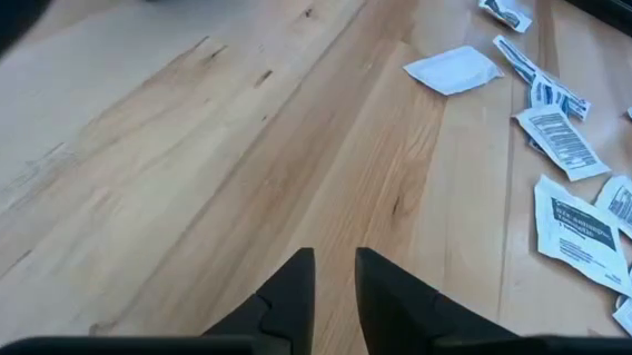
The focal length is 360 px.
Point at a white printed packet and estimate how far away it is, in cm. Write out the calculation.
Pixel: (544, 122)
Endpoints: (533, 108), (590, 176)
Apparent span = sqrt((590 - 533)**2 + (176 - 108)**2) = 89 px
Actual span ~ 5.8 cm
Distance from the camera = focal length * actual span / apparent span = 360 * 5.8 / 89 = 23.5 cm
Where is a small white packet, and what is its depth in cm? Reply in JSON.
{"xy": [458, 70], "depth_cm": 24.9}
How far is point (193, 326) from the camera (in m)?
0.110
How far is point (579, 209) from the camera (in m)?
0.201
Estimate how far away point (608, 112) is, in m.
0.291
